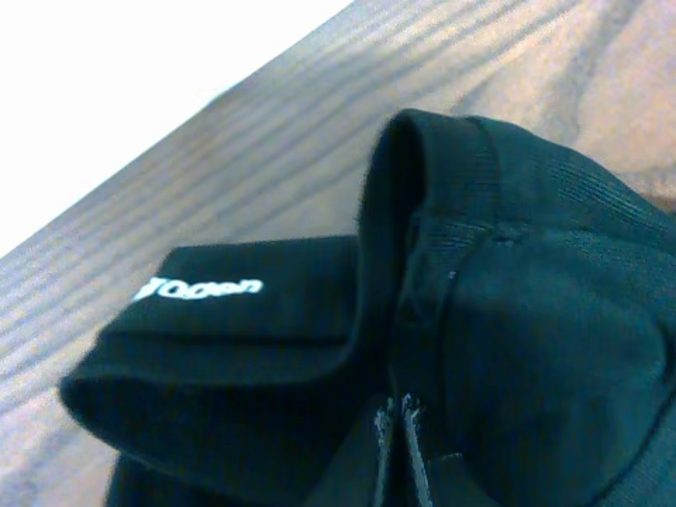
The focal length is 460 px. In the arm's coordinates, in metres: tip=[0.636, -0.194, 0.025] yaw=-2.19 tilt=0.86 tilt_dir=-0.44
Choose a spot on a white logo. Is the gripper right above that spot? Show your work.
White logo: pixel (176, 289)
Where the gripper would land: (415, 420)
Error right in the image ~ -0.061 m
Error up in the image ~ 0.031 m
Image right, in the arm's axes = (cos(yaw), sin(yaw)) = (cos(-2.19), sin(-2.19)) = (-0.580, -0.814)
Image up, in the arm's axes = (-sin(yaw), cos(yaw)) = (0.814, -0.580)
Move = error right * image right + error up * image up = -0.061 * (-0.580, -0.814) + 0.031 * (0.814, -0.580) = (0.061, 0.032) m
New position = tip + move = (0.636, -0.194) + (0.061, 0.032) = (0.697, -0.162) m
Length of the move = sqrt(0.061**2 + 0.032**2) = 0.069 m
Lined up (within 0.02 m)? 0.069 >= 0.02, so no
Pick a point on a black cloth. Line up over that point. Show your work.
Black cloth: pixel (596, 338)
Where the gripper would land: (415, 420)
Error right in the image ~ 0.044 m
Error up in the image ~ 0.017 m
Image right, in the arm's axes = (cos(yaw), sin(yaw)) = (cos(-2.19), sin(-2.19)) = (-0.580, -0.814)
Image up, in the arm's axes = (-sin(yaw), cos(yaw)) = (0.814, -0.580)
Move = error right * image right + error up * image up = 0.044 * (-0.580, -0.814) + 0.017 * (0.814, -0.580) = (-0.012, -0.046) m
New position = tip + move = (0.636, -0.194) + (-0.012, -0.046) = (0.624, -0.240) m
Length of the move = sqrt((-0.012)**2 + (-0.046)**2) = 0.048 m
Lined up before moving (within 0.02 m)? 0.048 >= 0.02, so no
